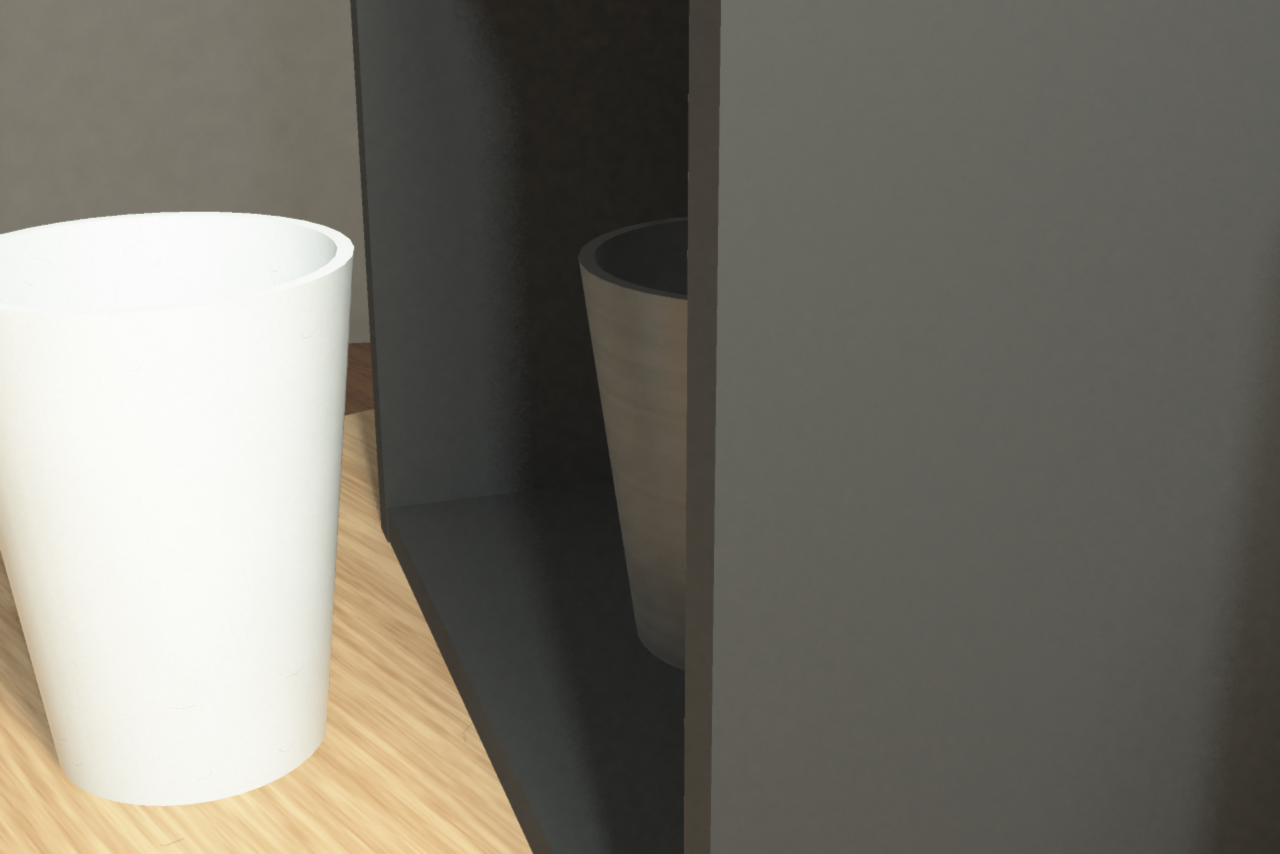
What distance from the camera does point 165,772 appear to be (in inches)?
12.45

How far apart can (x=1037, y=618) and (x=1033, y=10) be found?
0.072 m

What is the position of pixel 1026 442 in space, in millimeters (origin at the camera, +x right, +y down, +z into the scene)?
(45, 2, 198)

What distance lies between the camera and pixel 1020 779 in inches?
8.42

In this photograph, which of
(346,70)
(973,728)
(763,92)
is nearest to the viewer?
(763,92)

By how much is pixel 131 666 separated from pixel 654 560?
102mm

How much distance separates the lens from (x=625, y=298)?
0.318 metres

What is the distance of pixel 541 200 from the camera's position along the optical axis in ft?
1.371

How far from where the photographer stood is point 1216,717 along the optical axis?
8.68 inches

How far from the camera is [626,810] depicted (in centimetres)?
30.1

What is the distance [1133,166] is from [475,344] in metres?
0.253

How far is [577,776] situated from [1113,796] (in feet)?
0.386

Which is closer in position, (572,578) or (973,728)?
(973,728)

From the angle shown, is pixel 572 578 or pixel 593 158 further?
pixel 593 158

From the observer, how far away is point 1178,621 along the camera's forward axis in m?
0.213

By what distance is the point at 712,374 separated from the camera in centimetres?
18.4

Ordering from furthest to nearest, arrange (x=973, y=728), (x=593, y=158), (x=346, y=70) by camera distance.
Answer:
(x=346, y=70)
(x=593, y=158)
(x=973, y=728)

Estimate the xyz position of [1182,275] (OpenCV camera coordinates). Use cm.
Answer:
(6.2, -1.7, 19.7)

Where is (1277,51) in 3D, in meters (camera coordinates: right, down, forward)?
(0.071, -0.042, 0.191)

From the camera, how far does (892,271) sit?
18.5 cm

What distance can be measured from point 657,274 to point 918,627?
17.8 centimetres

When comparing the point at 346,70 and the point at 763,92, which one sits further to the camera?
the point at 346,70

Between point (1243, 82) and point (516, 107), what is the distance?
0.241 meters
